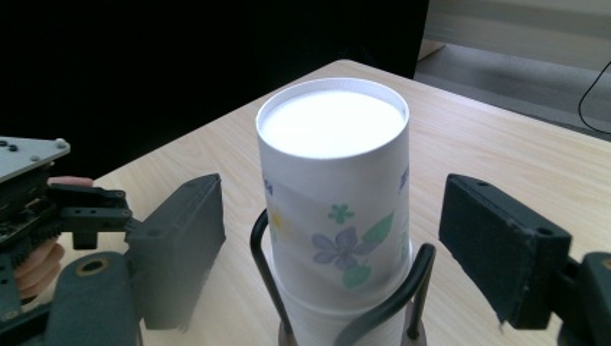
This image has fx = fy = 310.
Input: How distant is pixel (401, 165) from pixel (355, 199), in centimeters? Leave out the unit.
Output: 2
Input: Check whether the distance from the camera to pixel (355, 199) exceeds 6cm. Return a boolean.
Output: True
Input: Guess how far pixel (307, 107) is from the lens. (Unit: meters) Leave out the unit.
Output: 0.13
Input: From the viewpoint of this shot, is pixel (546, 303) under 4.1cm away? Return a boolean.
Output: False
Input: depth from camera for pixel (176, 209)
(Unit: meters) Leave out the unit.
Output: 0.08
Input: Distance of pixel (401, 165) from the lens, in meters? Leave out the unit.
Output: 0.11
